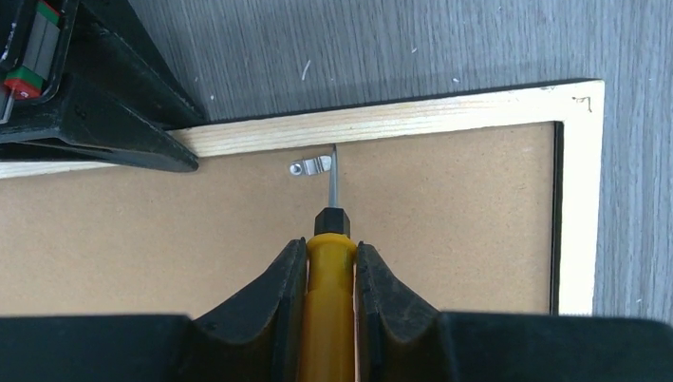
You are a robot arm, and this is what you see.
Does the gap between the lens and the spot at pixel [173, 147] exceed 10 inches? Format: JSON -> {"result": false}
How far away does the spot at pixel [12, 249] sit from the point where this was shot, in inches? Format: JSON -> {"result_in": 9.6}
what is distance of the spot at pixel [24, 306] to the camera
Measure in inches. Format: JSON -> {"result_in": 10.0}
